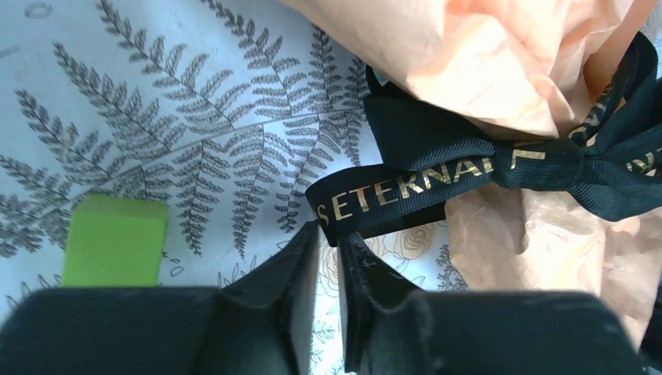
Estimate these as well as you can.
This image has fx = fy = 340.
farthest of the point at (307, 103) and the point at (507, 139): The point at (307, 103)
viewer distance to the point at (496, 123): 103 millimeters
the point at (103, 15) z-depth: 106 millimeters
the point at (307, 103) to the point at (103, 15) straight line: 75 millimeters
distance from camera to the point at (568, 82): 124 millimeters
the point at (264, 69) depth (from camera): 132 millimeters
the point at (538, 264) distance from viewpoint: 129 millimeters
